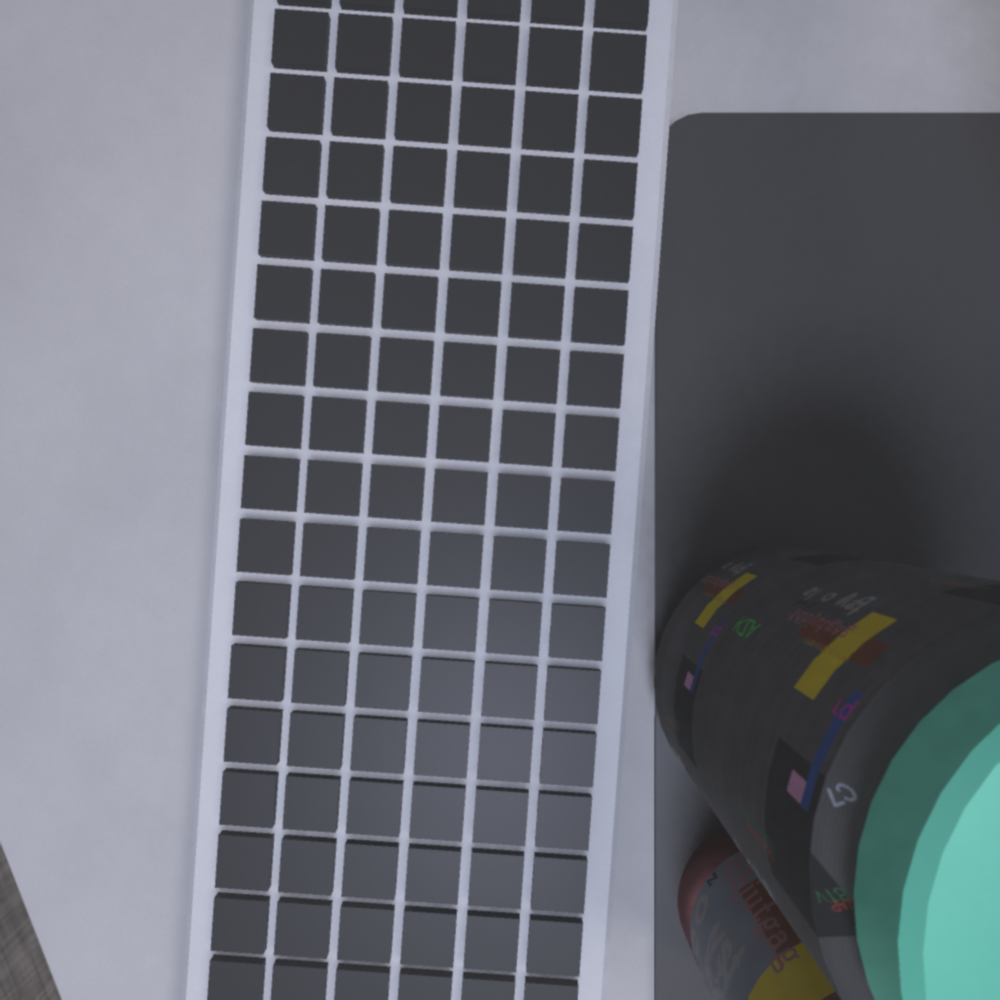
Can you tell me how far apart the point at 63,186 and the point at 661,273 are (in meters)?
0.194

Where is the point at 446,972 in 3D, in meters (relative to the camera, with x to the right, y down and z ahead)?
(-0.016, 0.143, 0.208)

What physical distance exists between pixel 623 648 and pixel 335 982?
132mm

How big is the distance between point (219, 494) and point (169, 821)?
10.9 cm

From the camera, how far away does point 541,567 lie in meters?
0.205

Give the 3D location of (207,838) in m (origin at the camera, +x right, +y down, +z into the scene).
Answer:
(-0.089, 0.103, 0.208)

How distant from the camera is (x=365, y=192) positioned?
204 mm

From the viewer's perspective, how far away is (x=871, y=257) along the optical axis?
0.219 meters

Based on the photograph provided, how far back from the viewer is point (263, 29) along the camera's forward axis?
20.7 cm

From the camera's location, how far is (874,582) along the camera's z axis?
0.465 ft

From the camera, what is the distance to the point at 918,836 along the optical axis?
0.290ft

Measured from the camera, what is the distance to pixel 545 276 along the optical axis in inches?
8.12

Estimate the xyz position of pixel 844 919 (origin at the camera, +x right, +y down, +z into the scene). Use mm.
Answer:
(52, 63, 103)

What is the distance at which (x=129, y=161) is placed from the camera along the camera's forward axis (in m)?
0.221

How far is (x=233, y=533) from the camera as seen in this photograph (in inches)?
8.18

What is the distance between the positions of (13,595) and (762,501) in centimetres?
24.3

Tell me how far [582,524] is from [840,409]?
0.093m

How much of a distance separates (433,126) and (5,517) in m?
0.183
